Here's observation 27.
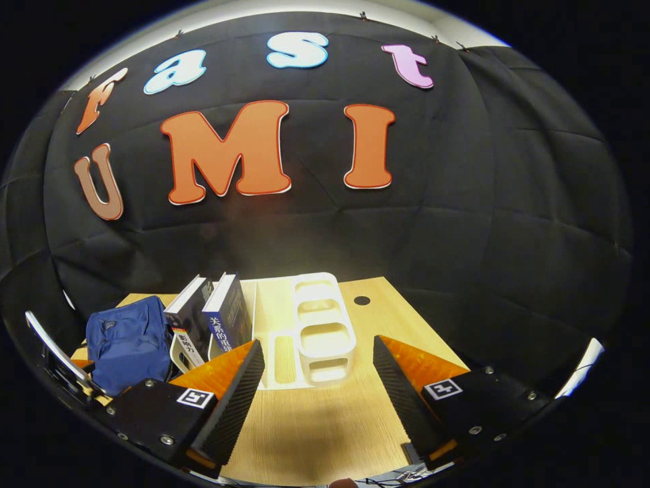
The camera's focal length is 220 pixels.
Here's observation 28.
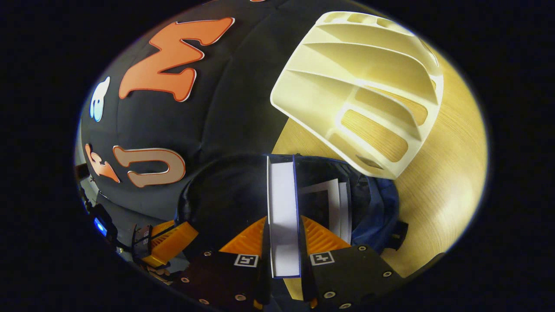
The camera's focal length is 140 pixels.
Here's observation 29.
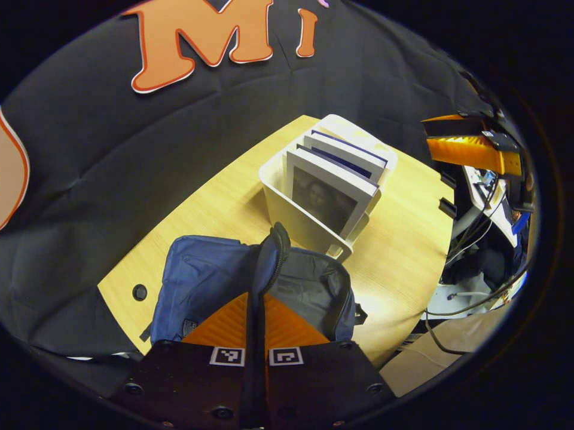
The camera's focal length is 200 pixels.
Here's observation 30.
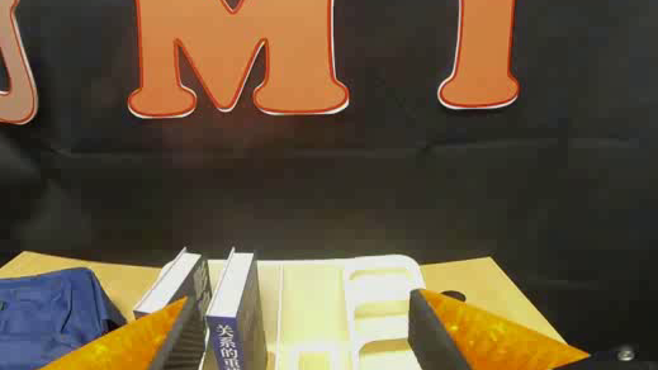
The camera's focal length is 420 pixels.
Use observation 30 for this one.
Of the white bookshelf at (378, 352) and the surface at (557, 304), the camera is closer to the white bookshelf at (378, 352).
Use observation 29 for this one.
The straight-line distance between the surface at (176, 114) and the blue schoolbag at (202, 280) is 38.6 cm.
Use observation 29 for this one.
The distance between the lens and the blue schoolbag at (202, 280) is 32.8 cm.
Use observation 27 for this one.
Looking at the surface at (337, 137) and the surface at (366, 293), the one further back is the surface at (366, 293).
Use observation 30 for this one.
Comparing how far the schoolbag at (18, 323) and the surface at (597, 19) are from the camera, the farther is the surface at (597, 19).
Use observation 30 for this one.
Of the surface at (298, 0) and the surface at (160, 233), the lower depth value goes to the surface at (298, 0).
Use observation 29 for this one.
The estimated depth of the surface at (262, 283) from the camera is 13.9 cm.
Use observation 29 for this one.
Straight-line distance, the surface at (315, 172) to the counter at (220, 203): 33.5 cm.
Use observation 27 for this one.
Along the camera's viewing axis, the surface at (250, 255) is 67.7 cm out.
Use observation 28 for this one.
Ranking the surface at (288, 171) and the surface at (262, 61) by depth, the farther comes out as the surface at (262, 61).
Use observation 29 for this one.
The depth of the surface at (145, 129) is 24.3 cm.
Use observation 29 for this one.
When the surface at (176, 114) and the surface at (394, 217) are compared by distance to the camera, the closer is the surface at (176, 114).
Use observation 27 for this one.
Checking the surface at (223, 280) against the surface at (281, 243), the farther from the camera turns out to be the surface at (281, 243).
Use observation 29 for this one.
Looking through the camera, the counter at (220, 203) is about 53.7 cm away.
